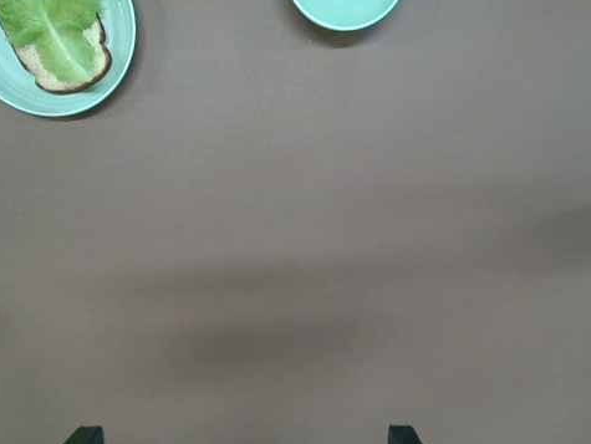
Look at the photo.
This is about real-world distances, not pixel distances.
**Question:** I'm wondering how far point (320, 174) is from point (193, 300). Reply in plain English.
**Answer:** About 22.9 cm, straight-line.

**Question:** the depth at point (193, 300)? Reply in plain English.
**Answer:** About 61.7 cm.

**Question:** How far from point (327, 159) is point (13, 142)? Reply in plain English.
**Answer:** That's roughly 38.3 cm.

**Question:** please estimate depth for point (13, 142)
Reply in plain English.
**Answer:** Maybe 57.6 cm.

